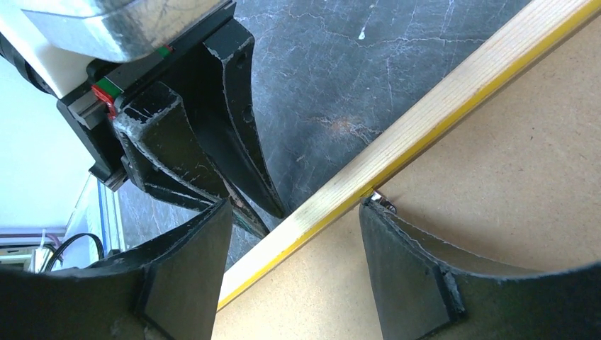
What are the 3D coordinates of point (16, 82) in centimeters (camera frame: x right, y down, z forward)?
(-38.3, -12.0, 41.2)

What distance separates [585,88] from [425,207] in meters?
0.07

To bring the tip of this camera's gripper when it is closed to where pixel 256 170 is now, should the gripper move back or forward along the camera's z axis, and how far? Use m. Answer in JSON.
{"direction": "forward", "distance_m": 0.026}

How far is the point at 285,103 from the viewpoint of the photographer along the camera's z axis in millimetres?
223

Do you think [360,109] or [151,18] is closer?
[151,18]

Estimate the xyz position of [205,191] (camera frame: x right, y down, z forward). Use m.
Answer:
(-0.045, 0.010, 0.147)

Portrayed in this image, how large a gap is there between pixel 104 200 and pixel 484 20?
537mm

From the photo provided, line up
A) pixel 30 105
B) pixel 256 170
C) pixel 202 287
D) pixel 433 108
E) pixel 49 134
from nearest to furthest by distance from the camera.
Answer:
pixel 202 287 < pixel 433 108 < pixel 256 170 < pixel 30 105 < pixel 49 134

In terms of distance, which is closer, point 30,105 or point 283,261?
point 283,261

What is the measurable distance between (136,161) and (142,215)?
283mm

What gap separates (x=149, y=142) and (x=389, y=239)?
88 millimetres

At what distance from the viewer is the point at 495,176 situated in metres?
0.12

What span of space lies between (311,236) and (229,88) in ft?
0.30

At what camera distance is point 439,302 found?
2.60 inches

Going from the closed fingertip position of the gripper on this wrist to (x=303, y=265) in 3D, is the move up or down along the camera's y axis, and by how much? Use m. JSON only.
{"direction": "down", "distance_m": 0.038}

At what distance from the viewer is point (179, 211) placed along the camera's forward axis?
310 millimetres

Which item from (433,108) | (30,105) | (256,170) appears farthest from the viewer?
(30,105)

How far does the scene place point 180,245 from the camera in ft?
0.29

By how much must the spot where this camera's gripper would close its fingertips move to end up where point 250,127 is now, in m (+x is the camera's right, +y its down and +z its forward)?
(-0.024, -0.040, 0.010)

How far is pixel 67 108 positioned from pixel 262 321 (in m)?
0.16

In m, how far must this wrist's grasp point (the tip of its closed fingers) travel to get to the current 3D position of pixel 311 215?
0.02

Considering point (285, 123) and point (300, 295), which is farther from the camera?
point (285, 123)

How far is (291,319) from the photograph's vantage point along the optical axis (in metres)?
0.18

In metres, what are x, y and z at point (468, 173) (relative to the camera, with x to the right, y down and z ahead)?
(0.072, 0.001, 0.130)

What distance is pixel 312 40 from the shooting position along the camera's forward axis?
0.21 m

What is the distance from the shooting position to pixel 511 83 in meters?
0.12

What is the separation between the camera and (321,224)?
16.6 cm
